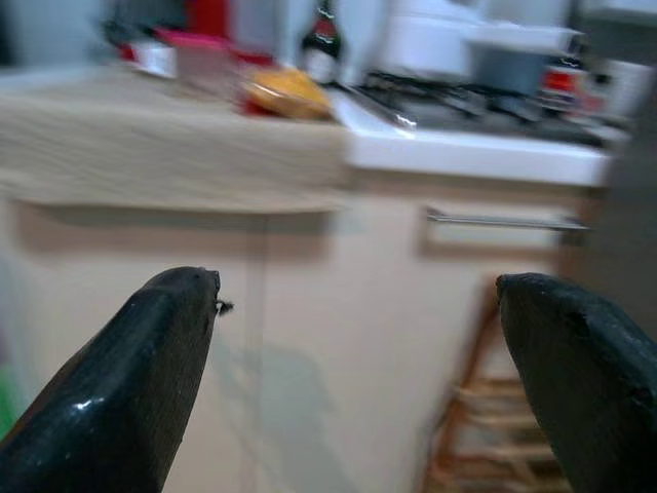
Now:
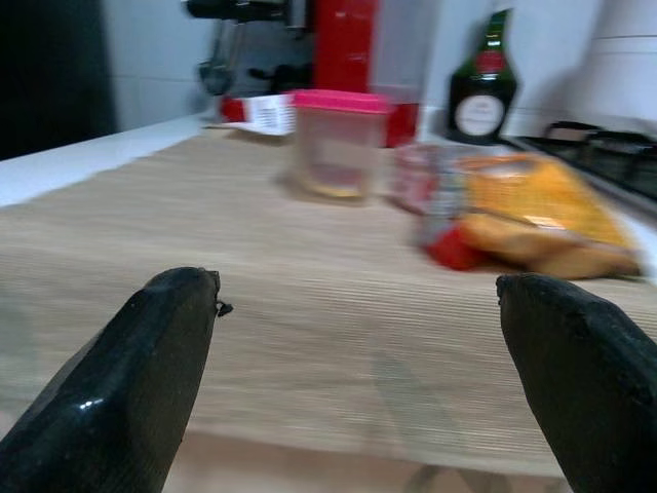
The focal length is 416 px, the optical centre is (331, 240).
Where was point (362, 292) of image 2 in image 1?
[203, 122]
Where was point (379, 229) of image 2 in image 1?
[220, 108]
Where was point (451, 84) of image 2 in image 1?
[301, 45]
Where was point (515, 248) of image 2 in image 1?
[273, 103]
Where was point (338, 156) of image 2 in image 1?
[198, 71]
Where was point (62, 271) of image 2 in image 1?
[49, 114]
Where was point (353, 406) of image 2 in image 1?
[204, 181]
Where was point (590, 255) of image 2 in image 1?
[307, 107]
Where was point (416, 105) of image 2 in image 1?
[272, 57]
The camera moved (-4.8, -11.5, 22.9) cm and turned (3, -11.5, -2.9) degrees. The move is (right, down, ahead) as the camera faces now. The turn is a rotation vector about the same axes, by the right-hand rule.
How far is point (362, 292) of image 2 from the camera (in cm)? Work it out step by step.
Same point in image 1: (203, 122)
Lens distortion: small
Without the rotation = (203, 122) rotated by (-3, 11.5, 2.9) degrees = (296, 145)
Disparity in y = 145 − 292 = -147 px
Pixels from centre = 145 − 240 = -95 px
Depth = (focal length × move down − pixels from centre × move ahead) ÷ disparity = (416 × (-11.5) − (-95) × 22.9) ÷ (-147) = (-4784 − (-2175.5)) ÷ (-147) = -2608.5 ÷ (-147) = 17.7 cm
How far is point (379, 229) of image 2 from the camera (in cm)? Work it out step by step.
Same point in image 1: (220, 108)
Lens distortion: small
Without the rotation = (220, 108) rotated by (-3, 11.5, 2.9) degrees = (313, 132)
Disparity in y = 132 − 229 = -97 px
Pixels from centre = 132 − 240 = -108 px
Depth = (focal length × move down − pixels from centre × move ahead) ÷ disparity = (416 × (-11.5) − (-108) × 22.9) ÷ (-97) = (-4784 − (-2473.2)) ÷ (-97) = -2310.8 ÷ (-97) = 23.8 cm
